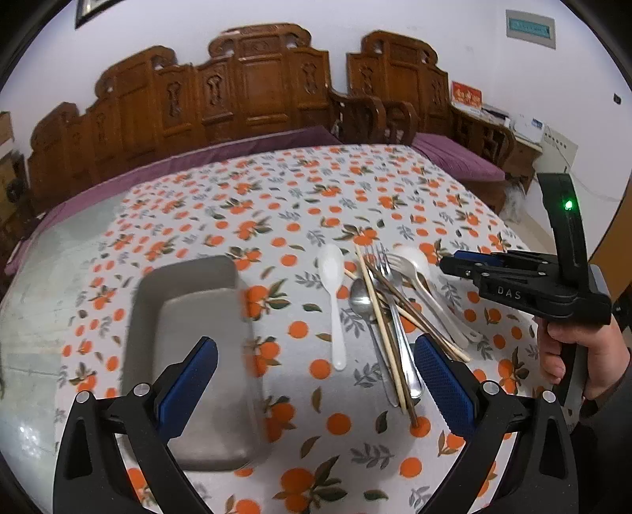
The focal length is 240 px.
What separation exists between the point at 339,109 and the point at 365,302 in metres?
1.046

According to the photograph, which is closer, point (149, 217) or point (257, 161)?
point (149, 217)

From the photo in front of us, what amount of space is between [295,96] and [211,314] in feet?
3.907

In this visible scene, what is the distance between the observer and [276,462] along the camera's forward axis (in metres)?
0.155

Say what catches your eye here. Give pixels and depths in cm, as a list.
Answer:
- red wall sign [466, 94]: 108.1 cm

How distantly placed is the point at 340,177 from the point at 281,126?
822 millimetres

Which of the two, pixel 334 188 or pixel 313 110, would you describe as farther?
pixel 313 110

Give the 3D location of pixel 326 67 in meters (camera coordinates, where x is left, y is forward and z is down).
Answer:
(-0.054, 0.939, -1.046)

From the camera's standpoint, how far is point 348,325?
0.251 m

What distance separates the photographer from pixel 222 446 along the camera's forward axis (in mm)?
160

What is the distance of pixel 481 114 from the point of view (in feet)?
3.716

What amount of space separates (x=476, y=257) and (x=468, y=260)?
2.4 cm

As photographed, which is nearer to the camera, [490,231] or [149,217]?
[490,231]

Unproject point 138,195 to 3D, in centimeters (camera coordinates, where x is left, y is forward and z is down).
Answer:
(45.1, 47.7, -18.6)

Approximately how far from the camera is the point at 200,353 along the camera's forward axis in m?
0.094

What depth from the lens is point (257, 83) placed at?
0.923 m

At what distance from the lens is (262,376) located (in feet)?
0.694

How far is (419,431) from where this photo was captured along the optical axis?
0.557ft
